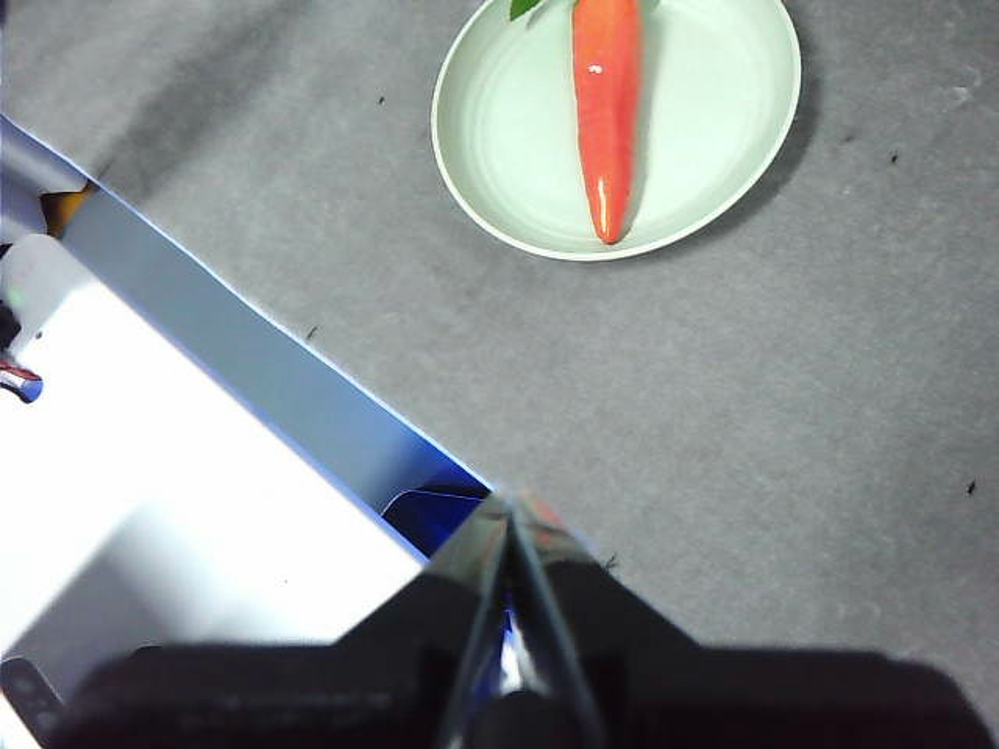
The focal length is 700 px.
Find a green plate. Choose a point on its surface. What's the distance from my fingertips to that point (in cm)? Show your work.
Where the fingertips would meet: pixel (511, 508), depth ~ 13.4 cm
Green plate: pixel (687, 139), depth ~ 38.6 cm
Ahead = object depth - fingertip depth = 38.6 - 13.4 = 25.2 cm
Right of the fingertips ~ 9.6 cm
Down from the fingertips ~ -15.3 cm
Straight-line distance = sqrt(ahead**2 + right**2 + down**2) = sqrt(25.2**2 + 9.6**2 + (-15.3)**2) = 31.0 cm
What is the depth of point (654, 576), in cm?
33.6
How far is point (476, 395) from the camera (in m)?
0.385
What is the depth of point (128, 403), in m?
0.438
